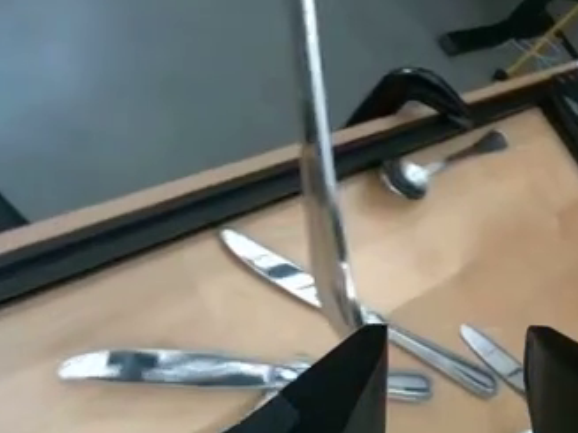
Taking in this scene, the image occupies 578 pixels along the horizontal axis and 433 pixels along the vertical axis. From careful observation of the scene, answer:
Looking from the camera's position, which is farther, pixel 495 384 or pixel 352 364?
pixel 495 384

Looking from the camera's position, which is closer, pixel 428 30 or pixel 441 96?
pixel 441 96

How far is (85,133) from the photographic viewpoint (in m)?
1.352

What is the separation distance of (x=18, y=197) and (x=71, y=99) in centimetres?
27.1

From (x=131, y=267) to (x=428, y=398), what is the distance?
200 millimetres

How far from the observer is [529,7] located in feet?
7.639

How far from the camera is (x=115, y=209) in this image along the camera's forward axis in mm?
334

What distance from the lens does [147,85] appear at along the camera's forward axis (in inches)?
58.06

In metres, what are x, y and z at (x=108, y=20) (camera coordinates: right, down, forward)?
(-0.429, -0.477, 1.523)

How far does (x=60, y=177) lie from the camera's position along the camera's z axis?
128.2 centimetres

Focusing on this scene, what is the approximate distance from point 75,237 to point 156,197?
0.051 m

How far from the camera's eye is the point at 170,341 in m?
0.323

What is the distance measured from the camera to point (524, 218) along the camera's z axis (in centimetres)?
48.1

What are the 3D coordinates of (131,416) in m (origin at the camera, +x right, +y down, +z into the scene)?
(-0.078, 0.101, 0.298)

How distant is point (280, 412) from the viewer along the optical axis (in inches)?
2.75

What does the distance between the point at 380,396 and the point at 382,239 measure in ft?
1.067

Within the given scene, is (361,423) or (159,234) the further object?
(159,234)

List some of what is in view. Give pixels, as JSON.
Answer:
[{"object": "slim silver handle", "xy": [315, 149]}]
